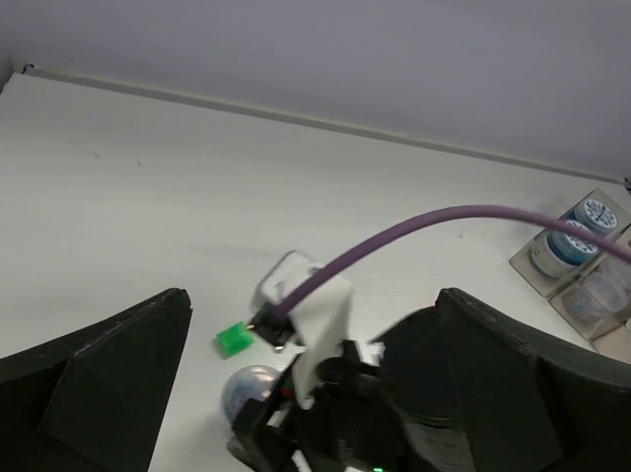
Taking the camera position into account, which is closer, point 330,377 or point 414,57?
point 330,377

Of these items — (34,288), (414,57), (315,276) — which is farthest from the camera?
(414,57)

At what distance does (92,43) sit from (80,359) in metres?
0.672

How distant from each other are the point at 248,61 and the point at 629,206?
30.58 inches

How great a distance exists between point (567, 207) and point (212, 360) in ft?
2.223

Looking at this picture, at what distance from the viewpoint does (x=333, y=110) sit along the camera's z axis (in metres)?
0.727

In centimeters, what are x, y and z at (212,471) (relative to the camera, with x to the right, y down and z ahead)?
(-9.1, 20.8, 36.3)

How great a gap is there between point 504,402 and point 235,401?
32.3cm

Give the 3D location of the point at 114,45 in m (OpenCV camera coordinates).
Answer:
(-0.293, -0.277, 0.623)

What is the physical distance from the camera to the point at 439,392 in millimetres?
157

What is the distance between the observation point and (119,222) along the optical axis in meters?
0.490

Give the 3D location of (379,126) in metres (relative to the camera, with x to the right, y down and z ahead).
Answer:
(0.116, -0.196, 0.757)

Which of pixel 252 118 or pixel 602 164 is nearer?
pixel 252 118

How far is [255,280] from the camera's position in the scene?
1.608 feet

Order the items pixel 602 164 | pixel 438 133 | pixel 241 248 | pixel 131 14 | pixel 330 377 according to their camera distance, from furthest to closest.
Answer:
1. pixel 602 164
2. pixel 438 133
3. pixel 131 14
4. pixel 241 248
5. pixel 330 377

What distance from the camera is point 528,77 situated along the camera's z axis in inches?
27.14

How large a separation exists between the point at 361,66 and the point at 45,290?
52.9 centimetres

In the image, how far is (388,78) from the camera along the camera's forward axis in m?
0.682

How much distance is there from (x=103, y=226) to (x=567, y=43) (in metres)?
0.715

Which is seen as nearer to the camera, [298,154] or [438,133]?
[298,154]

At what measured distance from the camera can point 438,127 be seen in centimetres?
76.5

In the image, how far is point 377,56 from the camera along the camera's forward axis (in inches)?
25.65

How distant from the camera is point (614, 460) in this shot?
0.193ft
